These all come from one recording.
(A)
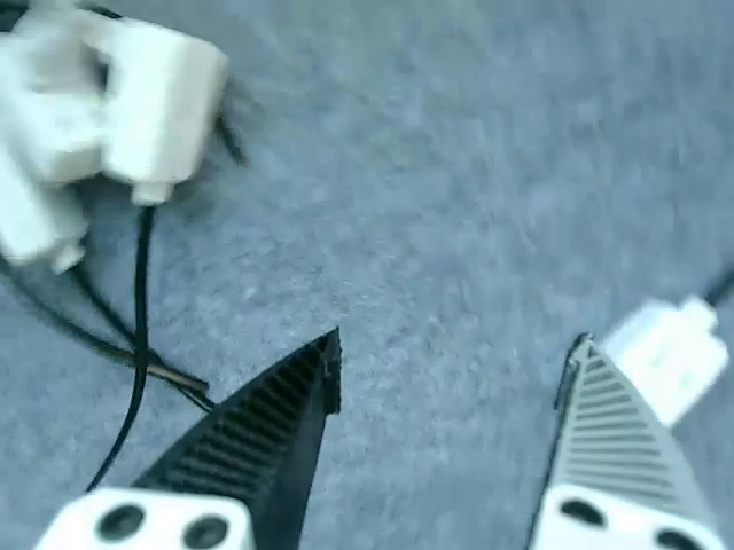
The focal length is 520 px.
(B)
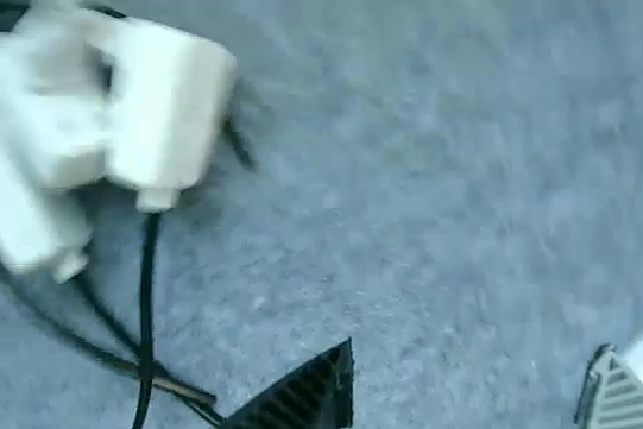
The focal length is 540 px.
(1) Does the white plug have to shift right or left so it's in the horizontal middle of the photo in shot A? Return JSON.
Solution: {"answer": "right"}
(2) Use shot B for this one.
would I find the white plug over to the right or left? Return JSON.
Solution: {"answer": "left"}
